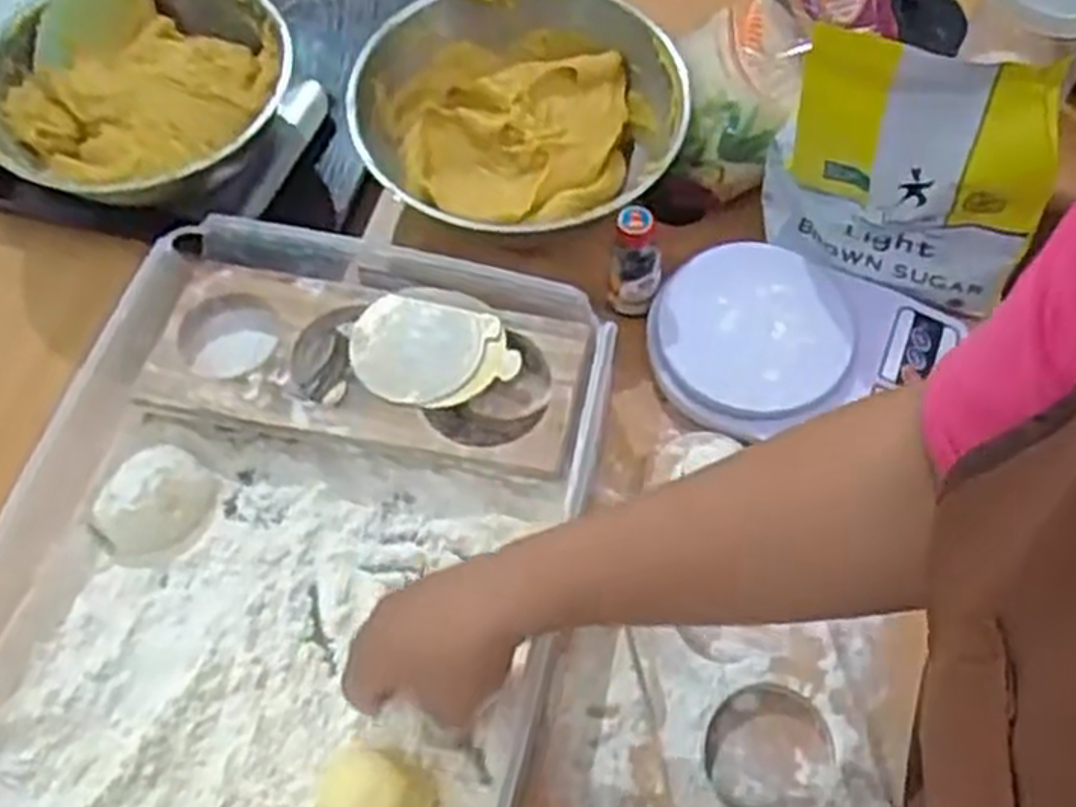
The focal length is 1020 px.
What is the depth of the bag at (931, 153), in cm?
61.5
